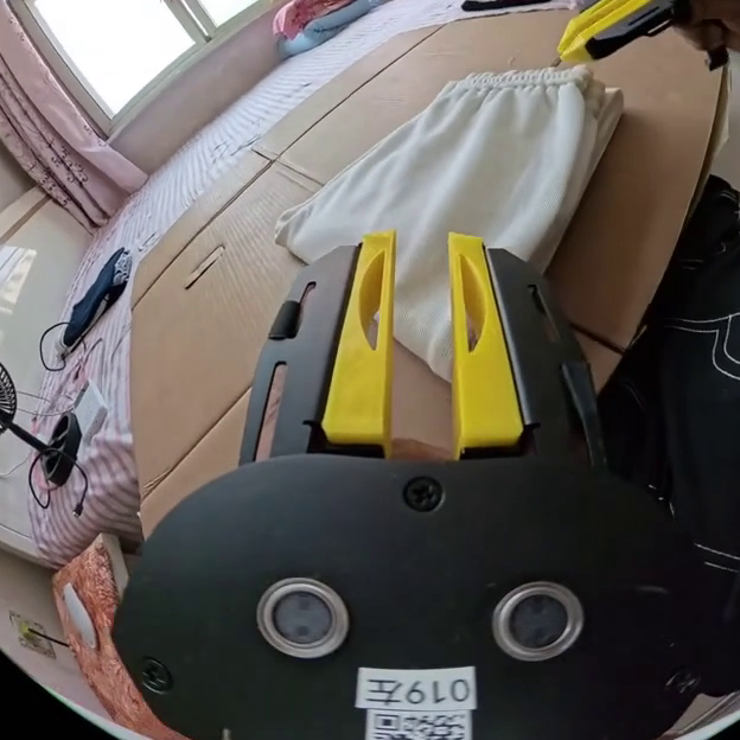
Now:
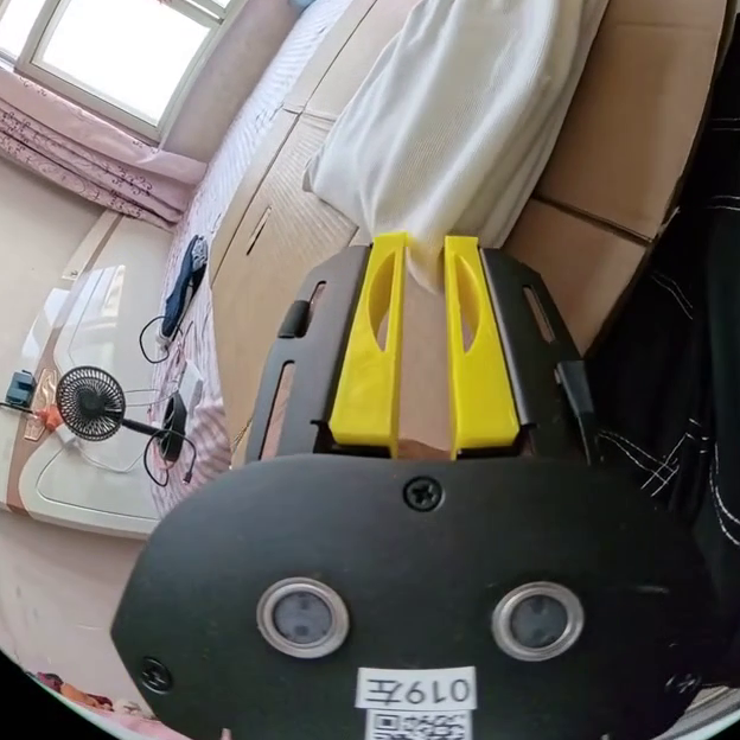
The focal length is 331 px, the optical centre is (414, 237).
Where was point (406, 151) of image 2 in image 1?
[423, 240]
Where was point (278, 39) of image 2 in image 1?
[255, 76]
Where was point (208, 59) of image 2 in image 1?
[183, 72]
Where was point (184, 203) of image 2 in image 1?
[113, 208]
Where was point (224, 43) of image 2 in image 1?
[204, 62]
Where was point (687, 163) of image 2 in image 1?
[656, 293]
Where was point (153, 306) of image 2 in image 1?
[57, 307]
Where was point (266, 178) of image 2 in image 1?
[221, 214]
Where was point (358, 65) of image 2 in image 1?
[349, 134]
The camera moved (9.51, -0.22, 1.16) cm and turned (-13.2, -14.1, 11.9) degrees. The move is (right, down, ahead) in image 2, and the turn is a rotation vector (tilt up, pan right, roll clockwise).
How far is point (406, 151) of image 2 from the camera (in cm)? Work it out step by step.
Same point in image 1: (423, 240)
Lens distortion: small
With the camera's turn undone = (423, 240) rotated by (13.2, 14.1, -11.9) degrees = (500, 150)
Shift in x = 500 − 406 = 94 px
Pixels from centre = 500 − 414 = 86 px
Depth = (focal length × move right − pixels from centre × move ahead) / shift = (331 × 9.51 − 86 × 1.16) / 94 = (3147.81 − 99.76) / 94 = 3048.05 / 94 = 32.4 cm
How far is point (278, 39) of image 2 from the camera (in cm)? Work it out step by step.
Same point in image 1: (255, 76)
Lens distortion: too large to triangulate
Estimated depth ≈ 277.2 cm
